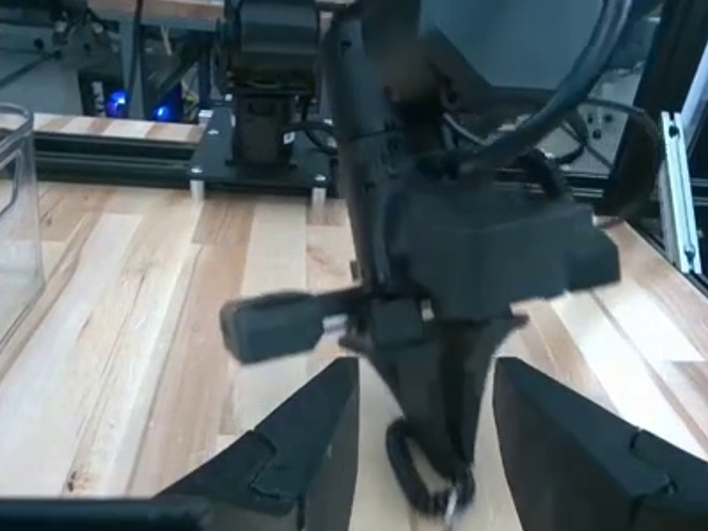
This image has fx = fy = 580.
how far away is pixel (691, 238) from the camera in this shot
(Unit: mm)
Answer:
490
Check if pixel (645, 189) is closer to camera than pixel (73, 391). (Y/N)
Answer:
N
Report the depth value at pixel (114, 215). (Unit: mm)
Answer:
466
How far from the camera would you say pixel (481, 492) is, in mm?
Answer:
261
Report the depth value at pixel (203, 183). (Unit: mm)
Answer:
507
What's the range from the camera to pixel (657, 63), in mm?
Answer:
505
